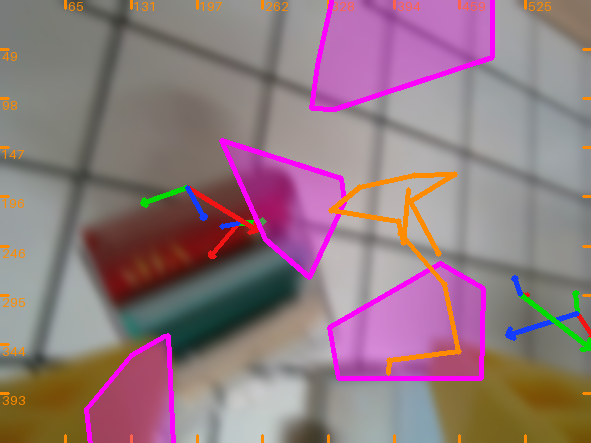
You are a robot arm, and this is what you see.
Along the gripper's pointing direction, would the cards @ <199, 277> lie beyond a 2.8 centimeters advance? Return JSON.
{"value": true}
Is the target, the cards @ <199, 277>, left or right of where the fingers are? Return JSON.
{"value": "left"}
